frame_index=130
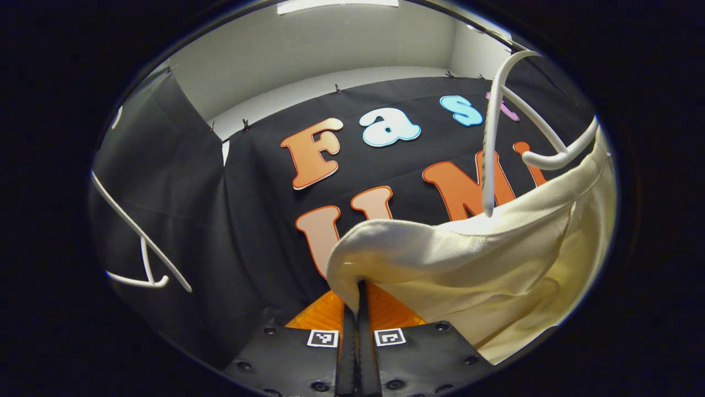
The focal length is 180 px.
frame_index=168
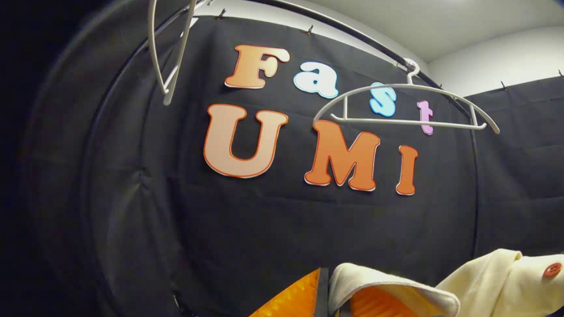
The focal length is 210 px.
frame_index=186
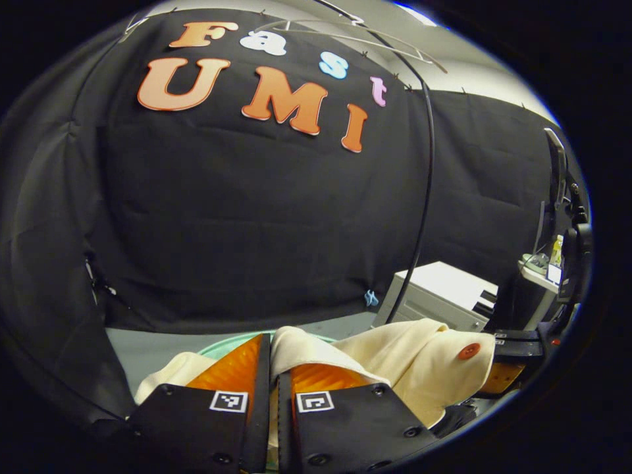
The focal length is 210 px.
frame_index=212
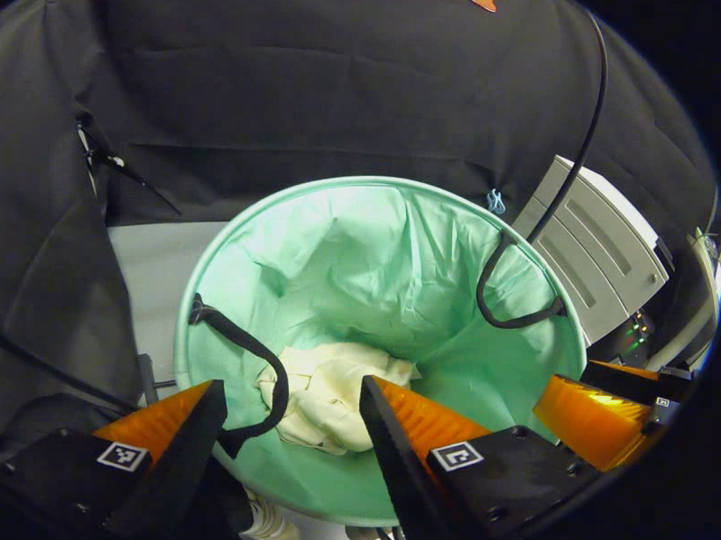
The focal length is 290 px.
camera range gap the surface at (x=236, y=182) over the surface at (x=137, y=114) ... 26.0 cm
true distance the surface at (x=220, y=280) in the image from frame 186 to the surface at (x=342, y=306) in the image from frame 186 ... 76.0 cm
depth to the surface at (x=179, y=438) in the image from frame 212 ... 7.4 cm
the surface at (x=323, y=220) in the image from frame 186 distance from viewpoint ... 91.7 cm
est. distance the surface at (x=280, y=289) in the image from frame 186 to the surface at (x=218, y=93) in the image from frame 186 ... 95.9 cm
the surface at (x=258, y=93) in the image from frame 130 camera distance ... 137.8 cm
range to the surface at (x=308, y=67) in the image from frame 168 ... 98.9 cm
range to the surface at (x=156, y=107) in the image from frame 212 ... 44.3 cm
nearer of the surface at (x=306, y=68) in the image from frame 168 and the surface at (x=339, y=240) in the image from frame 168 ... the surface at (x=339, y=240) in the image from frame 168
